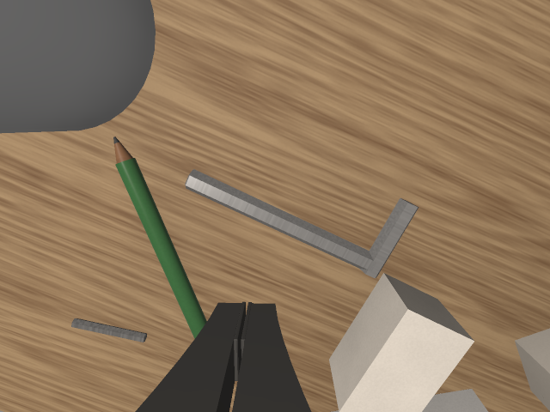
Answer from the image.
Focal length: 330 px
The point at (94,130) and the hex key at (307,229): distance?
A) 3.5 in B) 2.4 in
A) 3.5 in
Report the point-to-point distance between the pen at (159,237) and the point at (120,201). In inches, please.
0.9 in
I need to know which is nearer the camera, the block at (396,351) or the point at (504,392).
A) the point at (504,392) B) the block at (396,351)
B) the block at (396,351)
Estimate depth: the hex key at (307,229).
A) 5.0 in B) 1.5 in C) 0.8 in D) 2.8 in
A) 5.0 in
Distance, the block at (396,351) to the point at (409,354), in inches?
0.2 in
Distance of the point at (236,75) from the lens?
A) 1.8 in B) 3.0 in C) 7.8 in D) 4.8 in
D) 4.8 in
